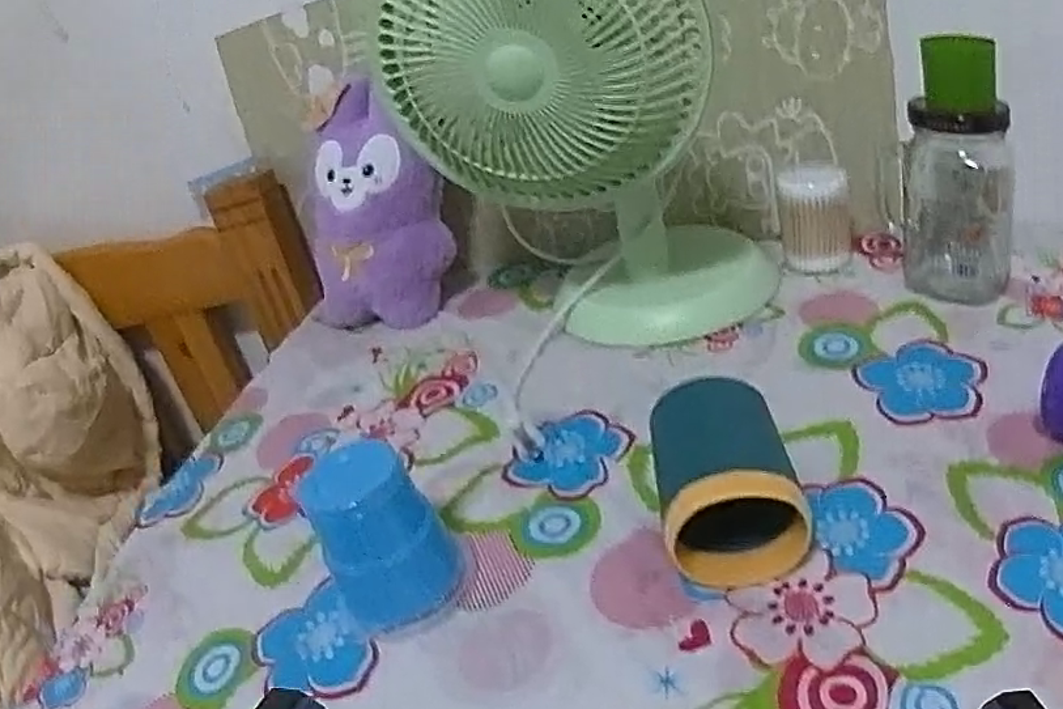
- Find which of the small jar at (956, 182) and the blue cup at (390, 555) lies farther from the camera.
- The small jar
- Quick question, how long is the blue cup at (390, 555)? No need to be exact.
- About 92mm
